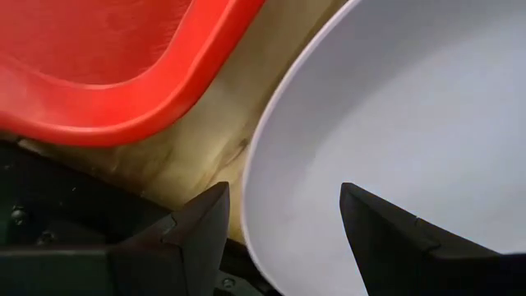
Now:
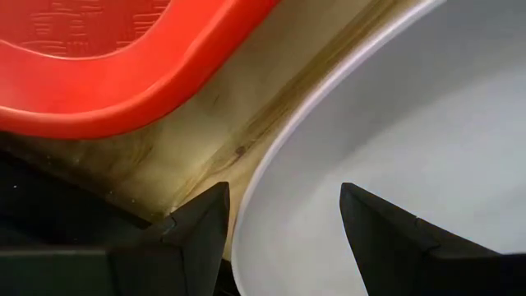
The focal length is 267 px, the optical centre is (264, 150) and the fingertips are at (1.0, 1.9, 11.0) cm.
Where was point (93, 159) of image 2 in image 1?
[127, 164]
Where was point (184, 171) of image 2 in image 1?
[200, 166]
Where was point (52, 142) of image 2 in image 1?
[95, 154]
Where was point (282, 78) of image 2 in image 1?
[268, 76]
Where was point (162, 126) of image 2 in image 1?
[179, 127]
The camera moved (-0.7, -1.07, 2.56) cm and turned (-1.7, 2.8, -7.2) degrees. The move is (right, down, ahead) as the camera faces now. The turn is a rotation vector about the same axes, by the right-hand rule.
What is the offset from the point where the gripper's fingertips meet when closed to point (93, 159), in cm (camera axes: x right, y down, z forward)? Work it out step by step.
Match in image 1: (127, 164)
Lens distortion: small
With the camera's turn undone = (127, 164) rotated by (1.7, -2.8, 7.2) degrees = (110, 138)
Parallax in y = 138 - 159 = -21 px
Pixels from centre = 138 - 150 = -12 px
Depth = (focal length * move down - pixels from centre * move ahead) / parallax = (267 * (-1.07) - (-12) * 2.56) / (-21) = (-285.69 - (-30.72)) / (-21) = -254.97 / (-21) = 12.1 cm
Right of the camera: about -7.9 cm
Down from the camera: about 0.4 cm
Offset = (right, down, depth) - fingertips = (-7.9, 0.4, 12.1) - (1.0, 1.9, 11.0) = (-8.9, -1.5, 1.1) cm
If I closed now, would that point be between the fingertips? no
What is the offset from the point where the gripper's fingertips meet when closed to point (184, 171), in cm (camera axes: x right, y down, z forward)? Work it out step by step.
Match in image 1: (200, 166)
Lens distortion: small
With the camera's turn undone = (200, 166) rotated by (1.7, -2.8, 7.2) degrees = (185, 149)
Parallax in y = 149 - 171 = -22 px
Pixels from centre = 149 - 150 = -1 px
Depth = (focal length * move down - pixels from centre * move ahead) / parallax = (267 * (-1.07) - (-1) * 2.56) / (-22) = (-285.69 - (-2.56)) / (-22) = -283.13 / (-22) = 12.9 cm
Right of the camera = (x - centre x) * depth / focal length = (184 - 264) * 12.9 / 267 = -3.9 cm
Down from the camera = (y - centre y) * depth / focal length = (171 - 150) * 12.9 / 267 = 1.0 cm
Offset = (right, down, depth) - fingertips = (-3.9, 1.0, 12.9) - (1.0, 1.9, 11.0) = (-4.9, -0.9, 1.9) cm
If I closed now, would that point be between the fingertips? no
